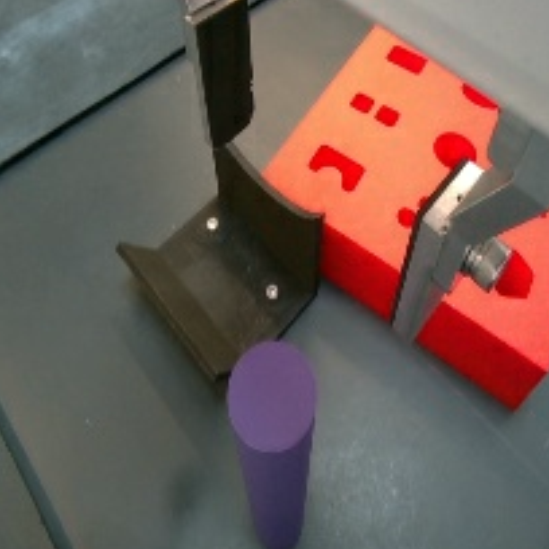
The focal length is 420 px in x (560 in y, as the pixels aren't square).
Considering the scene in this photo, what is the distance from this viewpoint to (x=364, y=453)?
0.286 m

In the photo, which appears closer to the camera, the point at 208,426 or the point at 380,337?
the point at 208,426

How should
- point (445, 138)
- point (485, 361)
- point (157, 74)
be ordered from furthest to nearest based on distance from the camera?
point (157, 74) → point (445, 138) → point (485, 361)

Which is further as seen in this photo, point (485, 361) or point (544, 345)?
point (485, 361)

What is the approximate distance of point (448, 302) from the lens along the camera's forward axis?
0.920 feet

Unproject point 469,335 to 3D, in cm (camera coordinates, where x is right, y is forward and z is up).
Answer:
(13.5, 28.3, -3.1)

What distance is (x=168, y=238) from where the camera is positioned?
14.81 inches

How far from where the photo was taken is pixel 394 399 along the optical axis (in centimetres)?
30.3

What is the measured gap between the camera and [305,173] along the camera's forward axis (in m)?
0.337

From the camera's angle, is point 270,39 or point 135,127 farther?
point 270,39

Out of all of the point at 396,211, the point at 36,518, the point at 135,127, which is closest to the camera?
the point at 36,518

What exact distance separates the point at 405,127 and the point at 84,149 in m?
0.311

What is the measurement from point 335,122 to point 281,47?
177mm

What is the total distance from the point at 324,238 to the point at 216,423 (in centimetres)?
13.1

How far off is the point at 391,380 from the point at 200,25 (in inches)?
9.34

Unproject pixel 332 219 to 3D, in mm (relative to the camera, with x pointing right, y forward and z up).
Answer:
(44, 315, 31)

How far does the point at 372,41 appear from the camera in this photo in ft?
1.367

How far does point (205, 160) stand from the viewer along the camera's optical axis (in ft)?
1.373

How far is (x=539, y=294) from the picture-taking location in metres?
0.280

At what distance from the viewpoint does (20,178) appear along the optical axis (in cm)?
41.4

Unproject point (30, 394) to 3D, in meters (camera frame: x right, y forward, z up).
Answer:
(-0.180, 0.314, -0.067)

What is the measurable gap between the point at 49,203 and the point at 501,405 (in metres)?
0.408

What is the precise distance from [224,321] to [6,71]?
0.972 feet
